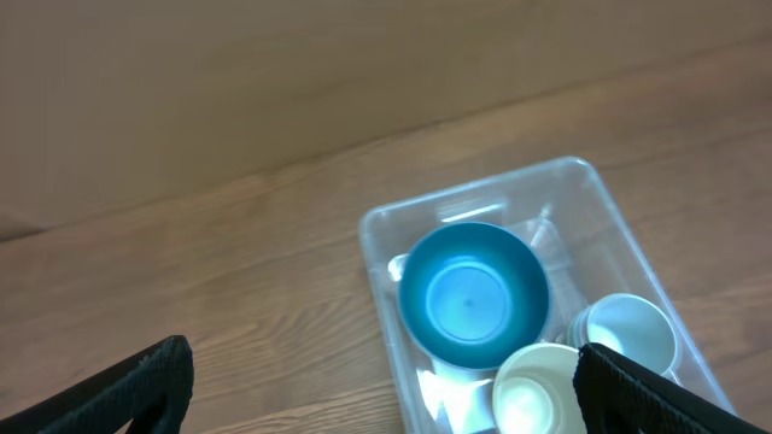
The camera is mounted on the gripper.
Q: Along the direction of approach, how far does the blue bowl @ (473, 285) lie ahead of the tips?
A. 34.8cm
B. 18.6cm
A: A. 34.8cm
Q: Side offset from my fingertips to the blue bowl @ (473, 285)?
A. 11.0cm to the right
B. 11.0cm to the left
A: A. 11.0cm to the right
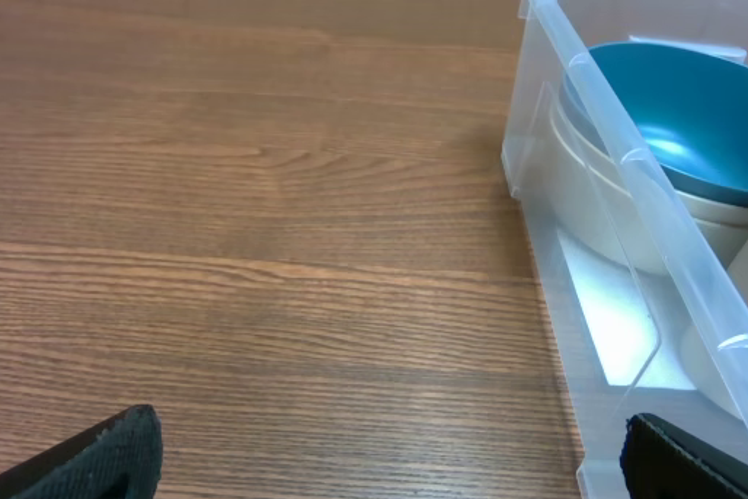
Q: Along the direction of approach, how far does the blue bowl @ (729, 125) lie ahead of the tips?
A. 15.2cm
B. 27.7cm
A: B. 27.7cm
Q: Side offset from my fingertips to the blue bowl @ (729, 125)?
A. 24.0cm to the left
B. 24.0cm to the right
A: B. 24.0cm to the right
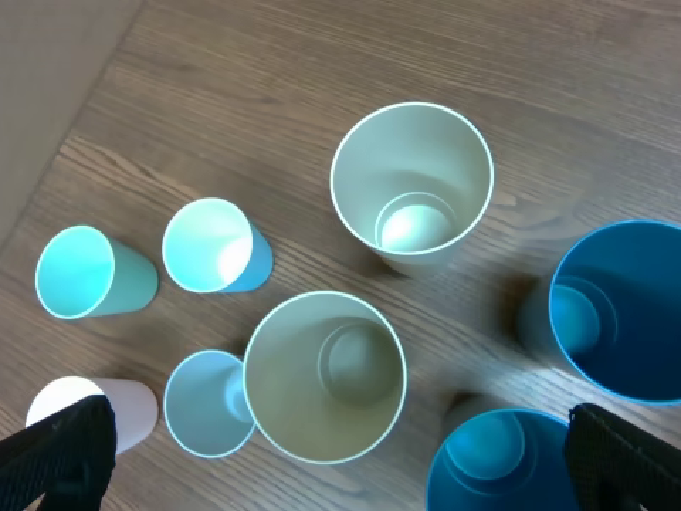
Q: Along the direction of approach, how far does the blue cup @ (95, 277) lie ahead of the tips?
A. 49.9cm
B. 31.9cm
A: B. 31.9cm
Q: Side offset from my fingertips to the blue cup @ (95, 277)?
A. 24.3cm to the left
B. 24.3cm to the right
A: A. 24.3cm to the left
